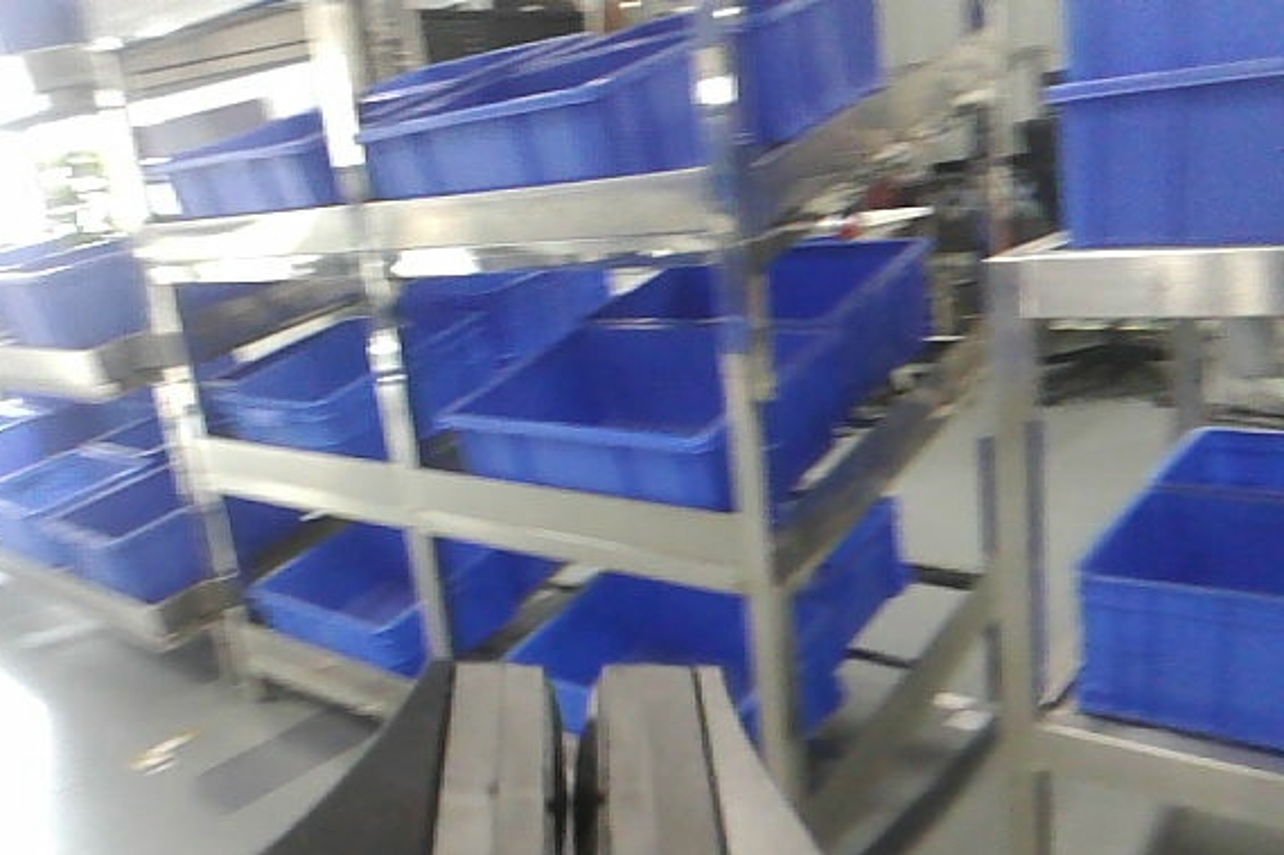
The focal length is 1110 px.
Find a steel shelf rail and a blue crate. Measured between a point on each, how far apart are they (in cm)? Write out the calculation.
Steel shelf rail: pixel (1045, 280), depth ~ 103.9 cm
Blue crate: pixel (1172, 163), depth ~ 98.3 cm
Gap across the image ~ 12.6 cm
Depth gap = 103.9 - 98.3 = 5.6 cm
Straight-line distance = sqrt(gap across the image**2 + depth gap**2) = sqrt(12.6**2 + 5.6**2) = 13.8 cm
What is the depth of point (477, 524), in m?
1.674
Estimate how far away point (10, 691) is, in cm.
258.4
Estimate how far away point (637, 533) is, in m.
1.451
